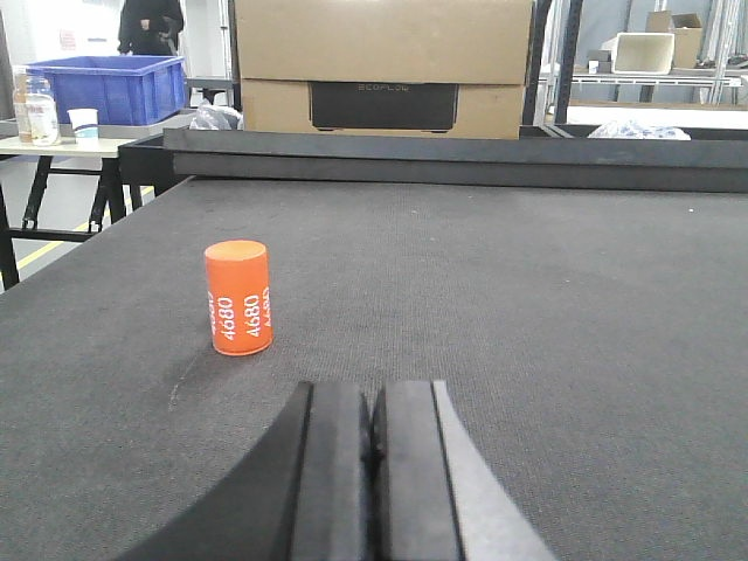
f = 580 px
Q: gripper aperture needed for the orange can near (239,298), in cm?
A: Approximately 4.4 centimetres.
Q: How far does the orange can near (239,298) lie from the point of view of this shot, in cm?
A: I'd estimate 41.9 centimetres.
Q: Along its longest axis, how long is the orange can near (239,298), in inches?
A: About 3.5 inches.
